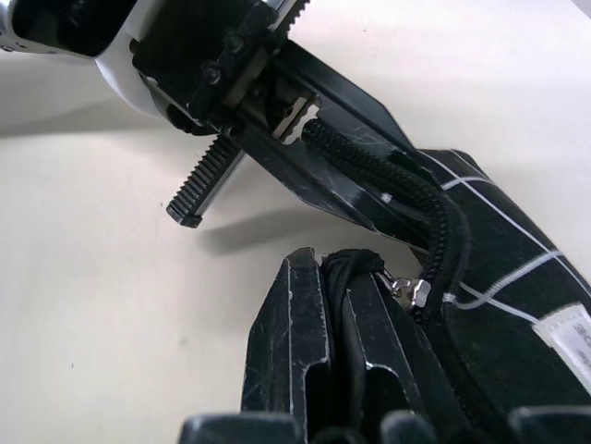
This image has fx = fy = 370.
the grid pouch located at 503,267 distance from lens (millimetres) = 93
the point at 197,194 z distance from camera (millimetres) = 143
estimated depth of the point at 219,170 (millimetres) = 136
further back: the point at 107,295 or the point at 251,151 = point at 107,295
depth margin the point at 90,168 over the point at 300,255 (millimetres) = 101
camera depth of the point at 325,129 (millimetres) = 108
